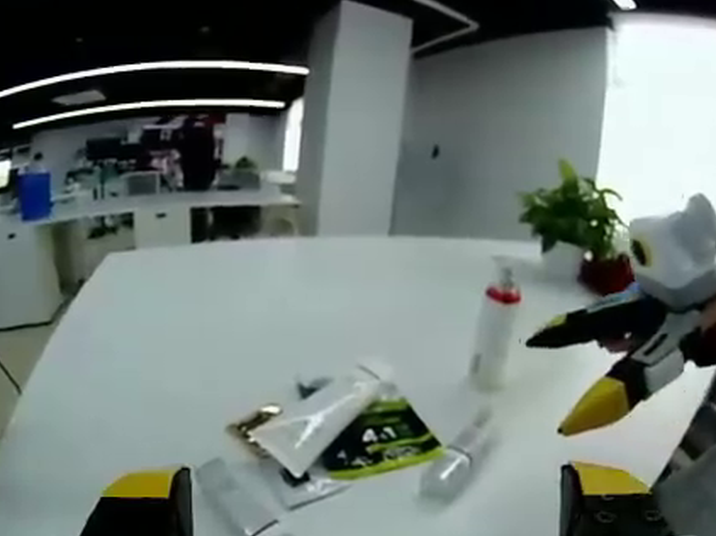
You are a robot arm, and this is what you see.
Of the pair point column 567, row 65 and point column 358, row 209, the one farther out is point column 358, row 209.
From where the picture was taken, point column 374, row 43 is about 2.62 meters away.
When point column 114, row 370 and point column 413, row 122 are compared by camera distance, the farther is point column 413, row 122.
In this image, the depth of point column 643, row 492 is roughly 0.06 meters.
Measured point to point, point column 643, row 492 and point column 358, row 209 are 3.09 meters apart.
